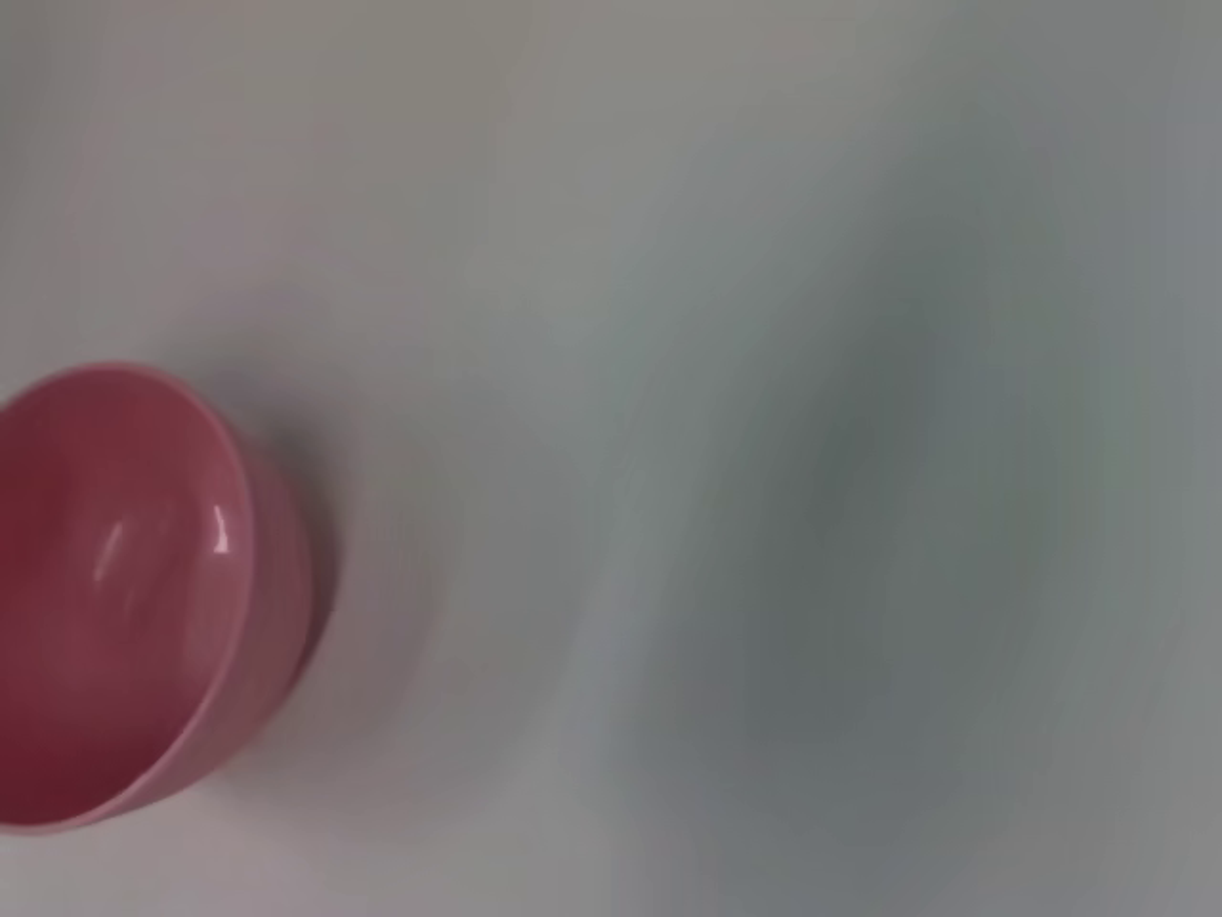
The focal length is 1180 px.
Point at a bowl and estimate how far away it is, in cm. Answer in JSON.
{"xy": [125, 595], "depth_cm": 41.8}
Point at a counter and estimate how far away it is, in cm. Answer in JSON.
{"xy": [802, 480], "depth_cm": 38.9}
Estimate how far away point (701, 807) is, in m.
0.380
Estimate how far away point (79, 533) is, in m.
0.414
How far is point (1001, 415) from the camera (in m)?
0.375
